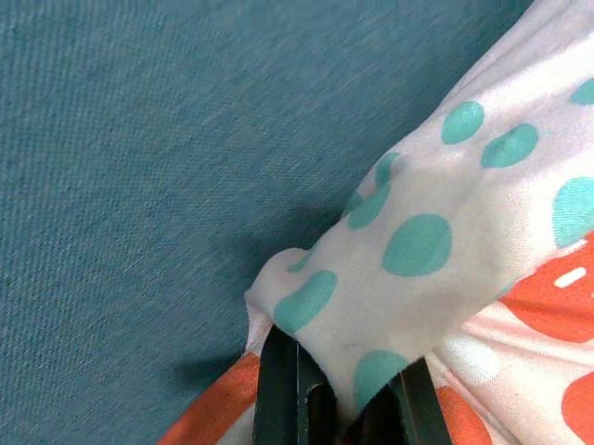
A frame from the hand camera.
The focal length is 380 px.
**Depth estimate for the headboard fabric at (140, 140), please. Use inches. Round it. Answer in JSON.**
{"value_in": 5}

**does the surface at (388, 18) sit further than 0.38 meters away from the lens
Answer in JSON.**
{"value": false}

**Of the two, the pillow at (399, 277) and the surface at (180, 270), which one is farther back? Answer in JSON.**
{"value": "surface at (180, 270)"}

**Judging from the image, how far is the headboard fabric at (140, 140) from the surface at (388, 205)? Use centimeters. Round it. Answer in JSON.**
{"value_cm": 9}

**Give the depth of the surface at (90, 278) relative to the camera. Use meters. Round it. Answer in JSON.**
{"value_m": 0.13}

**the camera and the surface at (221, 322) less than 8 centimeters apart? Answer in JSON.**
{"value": false}

